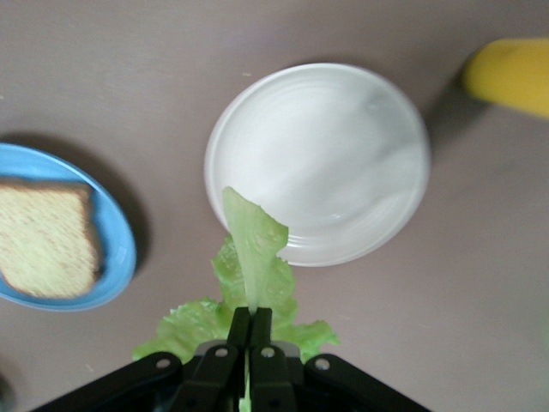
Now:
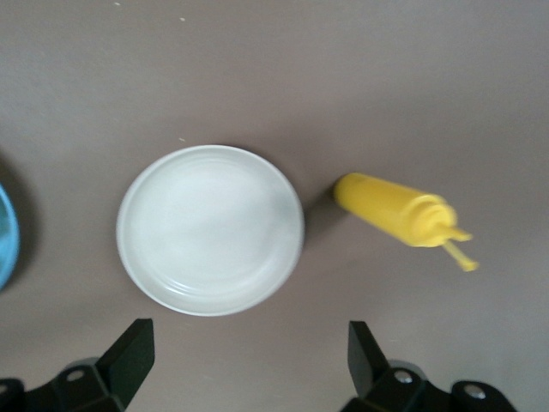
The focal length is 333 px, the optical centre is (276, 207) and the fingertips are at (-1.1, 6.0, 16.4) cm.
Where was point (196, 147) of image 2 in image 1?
[264, 80]
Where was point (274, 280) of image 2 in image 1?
[399, 211]
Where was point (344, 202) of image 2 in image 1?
[481, 91]
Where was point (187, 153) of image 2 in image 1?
[256, 91]
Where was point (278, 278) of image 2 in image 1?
[404, 208]
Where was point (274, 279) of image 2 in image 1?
[399, 210]
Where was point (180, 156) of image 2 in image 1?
[250, 97]
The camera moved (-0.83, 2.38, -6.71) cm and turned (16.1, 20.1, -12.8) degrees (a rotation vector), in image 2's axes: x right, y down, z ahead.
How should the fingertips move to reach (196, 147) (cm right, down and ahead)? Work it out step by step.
In image 1: (264, 80)
Lens distortion: small
Without the rotation = (264, 80) rotated by (-16.1, -20.1, 12.8) degrees = (165, 162)
Parallax in x = 165 - 196 = -31 px
Pixels from centre = 165 - 276 = -111 px
Depth = (focal length * move right - pixels from centre * move ahead) / parallax = (333 * (-0.83) - (-111) * (-6.71)) / (-31) = (-276.39 - 744.81) / (-31) = -1021.2 / (-31) = 32.9 cm
Right of the camera = (x - centre x) * depth / focal length = (196 - 276) * 32.9 / 333 = -7.9 cm
Down from the camera = (y - centre y) * depth / focal length = (147 - 207) * 32.9 / 333 = -5.9 cm
Offset = (right, down, depth) - fingertips = (-7.9, -5.9, 32.9) - (-1.1, 6.0, 16.4) = (-6.8, -11.9, 16.5) cm
Is that point where the fingertips would close? no
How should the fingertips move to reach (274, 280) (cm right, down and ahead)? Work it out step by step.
In image 1: (399, 211)
Lens distortion: small
Without the rotation = (399, 211) rotated by (-16.1, -20.1, 12.8) degrees = (266, 319)
Parallax in y = 319 - 280 = 39 px
Pixels from centre = 319 - 207 = 112 px
Depth = (focal length * move down - pixels from centre * move ahead) / parallax = (333 * 2.38 - 112 * (-6.71)) / 39 = (792.54 - (-751.52)) / 39 = 1544.06 / 39 = 39.6 cm
Right of the camera = (x - centre x) * depth / focal length = (274 - 276) * 39.6 / 333 = -0.2 cm
Down from the camera = (y - centre y) * depth / focal length = (280 - 207) * 39.6 / 333 = 8.7 cm
Offset = (right, down, depth) - fingertips = (-0.2, 8.7, 39.6) - (-1.1, 6.0, 16.4) = (0.9, 2.7, 23.2) cm
Is that point where the fingertips would close? no
